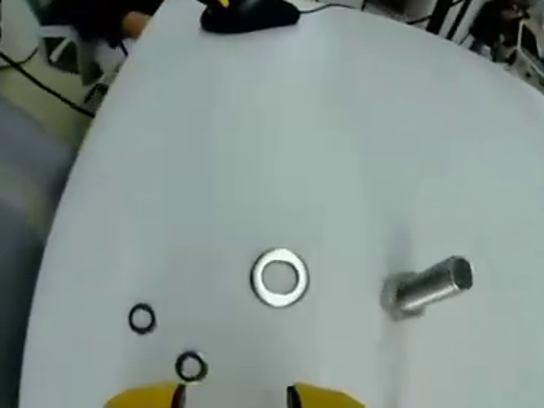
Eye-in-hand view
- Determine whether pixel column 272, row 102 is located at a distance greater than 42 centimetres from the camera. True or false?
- False.
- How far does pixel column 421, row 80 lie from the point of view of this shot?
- 28.8 centimetres.
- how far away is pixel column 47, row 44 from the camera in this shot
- 69.2 centimetres.
